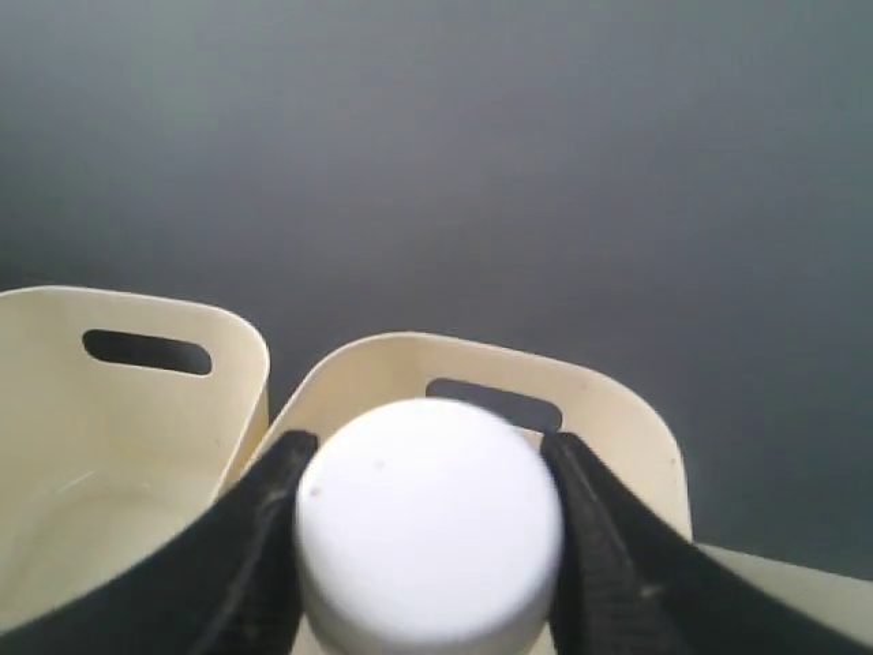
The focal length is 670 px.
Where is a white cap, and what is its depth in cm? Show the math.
Pixel: (428, 528)
Edges: (296, 526), (561, 526)
Size in pixels = 561 − 296 = 265 px
Real size ≈ 3.7 cm
Depth = focal length × real size / size in pixels = 670 × 3.7 / 265 = 9.4 cm
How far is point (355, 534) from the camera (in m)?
0.090
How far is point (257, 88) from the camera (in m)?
0.651
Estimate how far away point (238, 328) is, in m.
0.352
